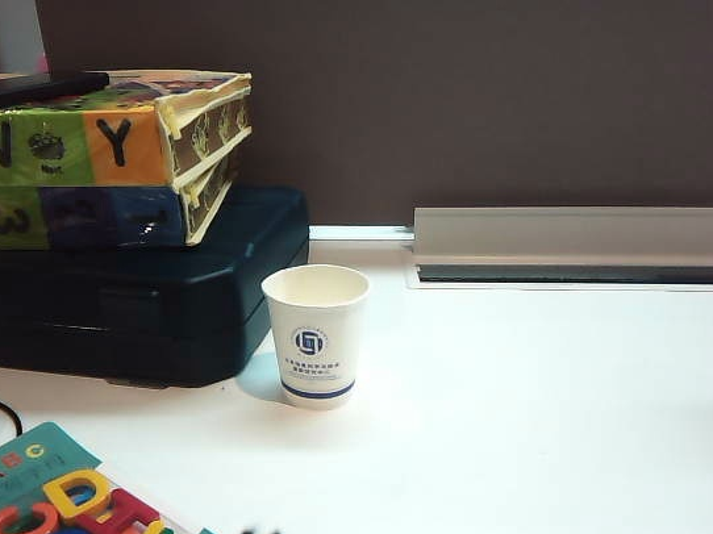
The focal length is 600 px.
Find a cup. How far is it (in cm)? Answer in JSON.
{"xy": [311, 364], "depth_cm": 40.0}
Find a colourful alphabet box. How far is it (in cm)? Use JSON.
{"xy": [153, 130], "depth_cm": 40.2}
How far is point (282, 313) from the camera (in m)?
0.387
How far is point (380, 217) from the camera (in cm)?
73.0
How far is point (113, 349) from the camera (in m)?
0.446
